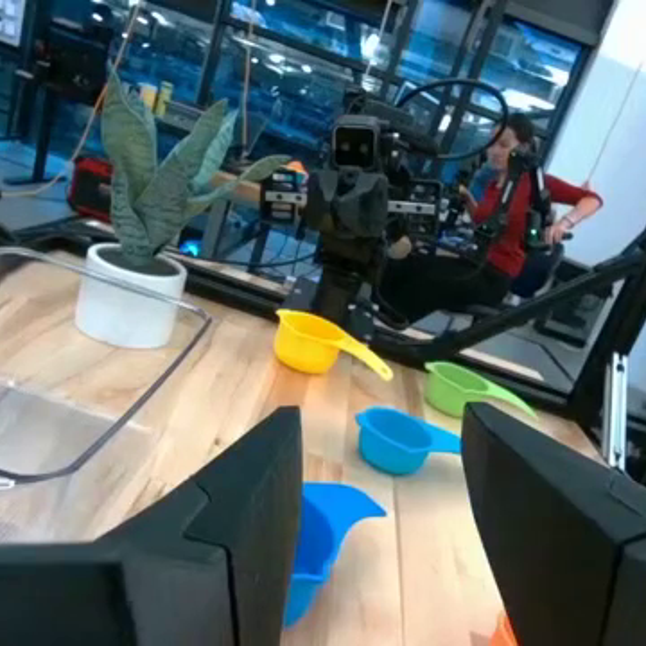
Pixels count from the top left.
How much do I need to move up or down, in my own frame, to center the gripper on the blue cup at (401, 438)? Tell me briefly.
21.7 cm down in the tool frame.
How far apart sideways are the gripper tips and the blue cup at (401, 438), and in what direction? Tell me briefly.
For the blue cup at (401, 438): 5.4 cm to the right.
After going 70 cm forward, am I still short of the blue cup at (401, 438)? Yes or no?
no
